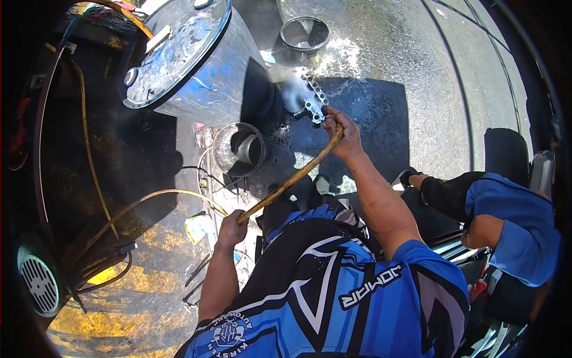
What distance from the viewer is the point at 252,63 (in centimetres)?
65.5

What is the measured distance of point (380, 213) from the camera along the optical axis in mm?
358

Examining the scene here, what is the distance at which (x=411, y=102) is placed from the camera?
1.112m

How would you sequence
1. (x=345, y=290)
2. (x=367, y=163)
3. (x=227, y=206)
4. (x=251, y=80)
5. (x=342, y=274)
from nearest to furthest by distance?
(x=345, y=290) → (x=342, y=274) → (x=367, y=163) → (x=251, y=80) → (x=227, y=206)

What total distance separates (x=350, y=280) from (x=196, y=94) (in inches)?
26.56

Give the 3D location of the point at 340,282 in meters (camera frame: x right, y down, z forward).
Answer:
(0.070, 0.123, 0.209)

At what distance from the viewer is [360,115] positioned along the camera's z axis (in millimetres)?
1202

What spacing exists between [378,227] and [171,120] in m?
1.339

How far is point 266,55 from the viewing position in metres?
1.207

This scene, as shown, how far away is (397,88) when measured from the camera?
1120 millimetres

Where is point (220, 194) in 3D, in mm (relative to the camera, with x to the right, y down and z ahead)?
(-540, 63, 1433)

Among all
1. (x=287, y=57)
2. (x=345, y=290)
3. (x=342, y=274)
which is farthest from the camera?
(x=287, y=57)

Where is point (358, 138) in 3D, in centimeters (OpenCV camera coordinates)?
(16.3, -11.1, 38.4)

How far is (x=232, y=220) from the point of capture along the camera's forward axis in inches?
20.14

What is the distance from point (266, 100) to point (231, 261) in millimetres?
1142

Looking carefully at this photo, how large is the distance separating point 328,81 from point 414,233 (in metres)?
1.272

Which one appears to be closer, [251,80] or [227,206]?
[251,80]

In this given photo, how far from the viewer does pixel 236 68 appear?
1.837 ft

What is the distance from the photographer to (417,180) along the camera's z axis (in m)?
0.923

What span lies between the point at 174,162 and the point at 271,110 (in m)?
0.811

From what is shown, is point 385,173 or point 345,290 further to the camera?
point 385,173

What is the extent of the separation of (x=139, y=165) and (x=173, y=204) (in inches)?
15.00
